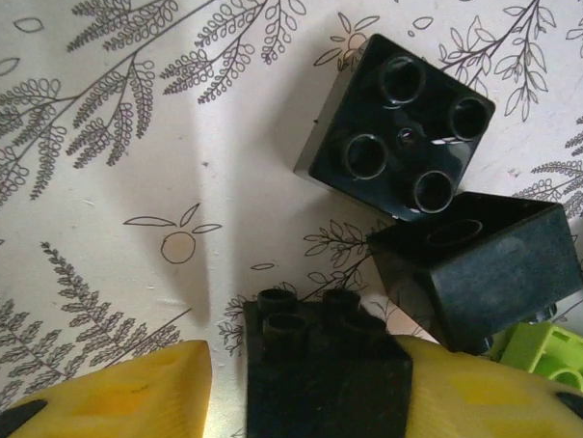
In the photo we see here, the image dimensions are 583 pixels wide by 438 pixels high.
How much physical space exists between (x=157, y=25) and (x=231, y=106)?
0.079 ft

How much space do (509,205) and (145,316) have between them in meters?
0.089

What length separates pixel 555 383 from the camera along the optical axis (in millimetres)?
66

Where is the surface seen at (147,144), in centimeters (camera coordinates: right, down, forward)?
(-3.4, -1.8, 8.8)

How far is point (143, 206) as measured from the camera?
0.090 meters

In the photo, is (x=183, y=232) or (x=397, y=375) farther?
(x=183, y=232)

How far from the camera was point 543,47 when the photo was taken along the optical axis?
0.100 m

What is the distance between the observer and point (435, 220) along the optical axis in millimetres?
90

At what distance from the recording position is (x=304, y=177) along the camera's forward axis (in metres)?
0.092

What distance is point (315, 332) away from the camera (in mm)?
79

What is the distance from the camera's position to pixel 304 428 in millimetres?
69

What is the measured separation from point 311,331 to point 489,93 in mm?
78

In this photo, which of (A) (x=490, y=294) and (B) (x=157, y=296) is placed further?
(B) (x=157, y=296)

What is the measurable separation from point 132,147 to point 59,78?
0.069 feet

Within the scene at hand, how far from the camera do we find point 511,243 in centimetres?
7.1

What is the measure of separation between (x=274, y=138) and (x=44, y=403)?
2.76 inches

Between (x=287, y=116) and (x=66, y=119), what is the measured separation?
0.167 feet

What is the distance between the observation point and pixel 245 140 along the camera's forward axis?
0.091 m

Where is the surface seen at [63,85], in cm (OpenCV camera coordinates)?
(-5.1, -3.0, 8.3)

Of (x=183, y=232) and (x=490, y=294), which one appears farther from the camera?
(x=183, y=232)

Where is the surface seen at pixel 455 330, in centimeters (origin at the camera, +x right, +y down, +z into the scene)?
(3.2, 2.2, 7.2)
